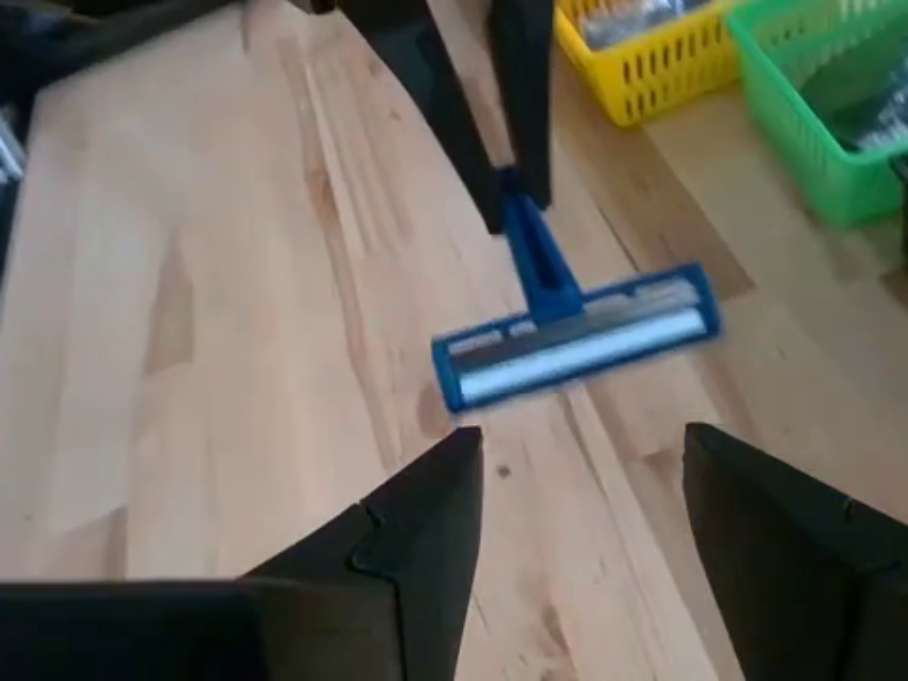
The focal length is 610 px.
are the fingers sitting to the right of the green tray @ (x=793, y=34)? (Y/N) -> N
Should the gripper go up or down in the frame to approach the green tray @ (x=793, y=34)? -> up
